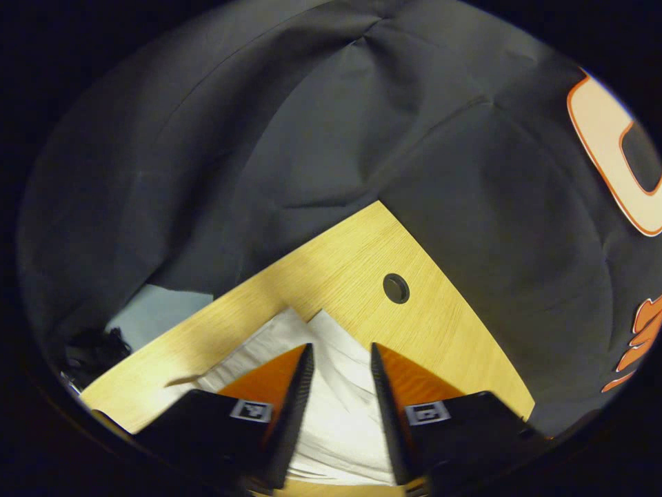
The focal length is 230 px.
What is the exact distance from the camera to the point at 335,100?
0.252 m

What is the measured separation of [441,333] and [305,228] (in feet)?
1.143

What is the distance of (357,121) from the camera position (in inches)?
10.89

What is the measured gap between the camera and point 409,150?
32.8cm

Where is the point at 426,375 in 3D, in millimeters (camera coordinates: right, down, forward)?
(49, 76, 90)

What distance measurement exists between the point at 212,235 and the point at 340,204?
0.316m

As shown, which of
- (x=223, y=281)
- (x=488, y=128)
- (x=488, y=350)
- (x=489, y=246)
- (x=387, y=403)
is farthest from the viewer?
(x=223, y=281)

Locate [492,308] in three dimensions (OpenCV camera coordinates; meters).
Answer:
(0.371, 0.156, 0.392)

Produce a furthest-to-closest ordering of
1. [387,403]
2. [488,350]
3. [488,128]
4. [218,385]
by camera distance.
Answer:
[488,350] > [488,128] > [218,385] > [387,403]

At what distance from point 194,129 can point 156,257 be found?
17.47 inches

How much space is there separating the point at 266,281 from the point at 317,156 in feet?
0.739

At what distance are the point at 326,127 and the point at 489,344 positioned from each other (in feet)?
2.136

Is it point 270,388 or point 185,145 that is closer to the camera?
point 270,388

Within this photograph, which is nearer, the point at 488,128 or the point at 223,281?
the point at 488,128

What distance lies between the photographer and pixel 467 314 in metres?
0.422

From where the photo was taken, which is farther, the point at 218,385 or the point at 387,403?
the point at 218,385

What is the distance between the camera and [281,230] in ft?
1.345

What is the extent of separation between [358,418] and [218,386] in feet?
0.568

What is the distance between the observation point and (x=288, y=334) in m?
0.224

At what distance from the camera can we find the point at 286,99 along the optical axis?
0.250 meters

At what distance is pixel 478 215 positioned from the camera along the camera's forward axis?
0.331 metres

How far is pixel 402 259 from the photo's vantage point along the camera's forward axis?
412 mm

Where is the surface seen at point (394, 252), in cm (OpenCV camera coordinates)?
(12.1, 1.0, 41.1)
